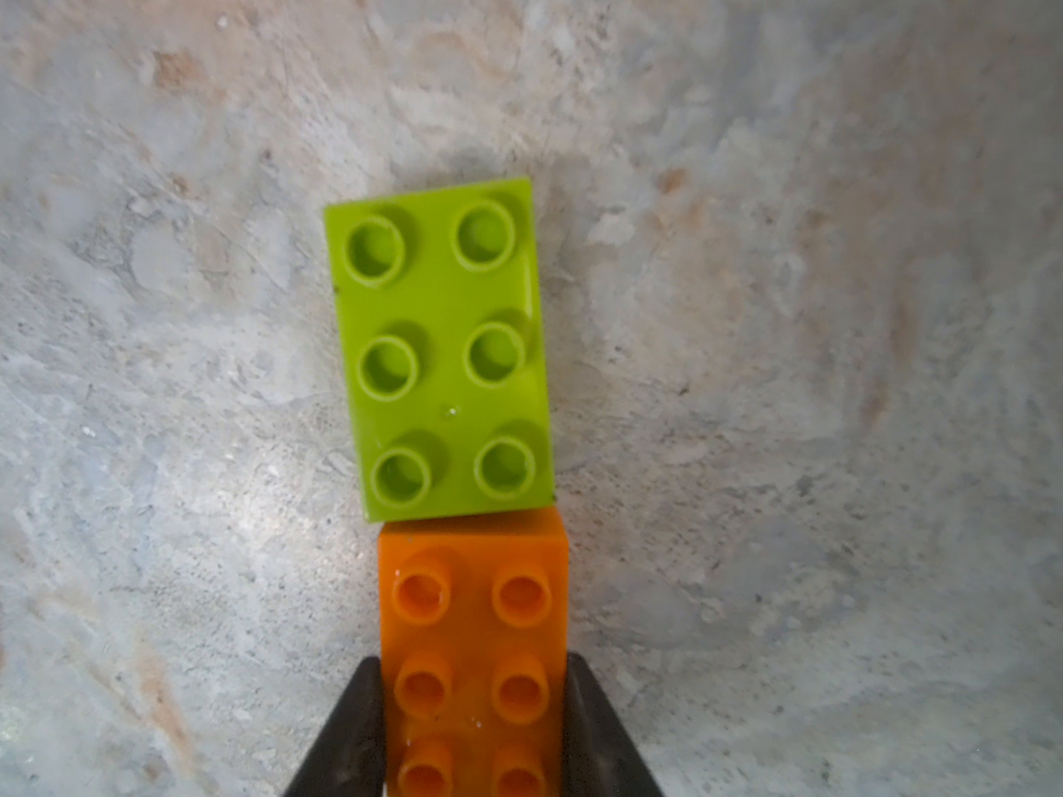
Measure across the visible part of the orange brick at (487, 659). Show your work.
True size ≈ 3.1 cm
Endpoints: (381, 662), (566, 658)
Apparent size = √((566 - 381)² + (662 - 658)²) = 185 px
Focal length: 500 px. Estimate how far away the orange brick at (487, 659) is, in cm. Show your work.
Depth = focal length · true size / apparent size = 500 · 3.1 / 185 = 8.4 cm
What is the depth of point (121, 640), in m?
0.110
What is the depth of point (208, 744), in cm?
11.2
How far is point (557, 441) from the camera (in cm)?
9.9
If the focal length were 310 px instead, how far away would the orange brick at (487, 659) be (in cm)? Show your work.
Depth = focal length · true size / apparent size = 310 · 3.1 / 185 = 5.2 cm
